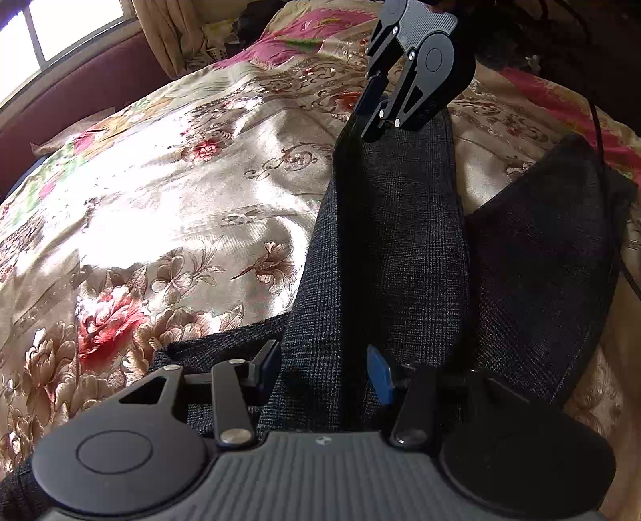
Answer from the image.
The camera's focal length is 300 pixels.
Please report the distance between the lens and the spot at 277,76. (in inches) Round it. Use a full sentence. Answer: The distance from the camera to the spot at 277,76 is 20 inches.
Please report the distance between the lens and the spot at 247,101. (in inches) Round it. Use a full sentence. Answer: The distance from the camera to the spot at 247,101 is 18 inches.
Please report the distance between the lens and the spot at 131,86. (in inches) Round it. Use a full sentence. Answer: The distance from the camera to the spot at 131,86 is 49 inches.
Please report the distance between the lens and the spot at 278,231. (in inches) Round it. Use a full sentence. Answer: The distance from the camera to the spot at 278,231 is 11 inches.
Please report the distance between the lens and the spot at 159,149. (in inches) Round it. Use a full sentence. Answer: The distance from the camera to the spot at 159,149 is 17 inches.
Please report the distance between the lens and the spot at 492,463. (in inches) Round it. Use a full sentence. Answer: The distance from the camera to the spot at 492,463 is 2 inches.
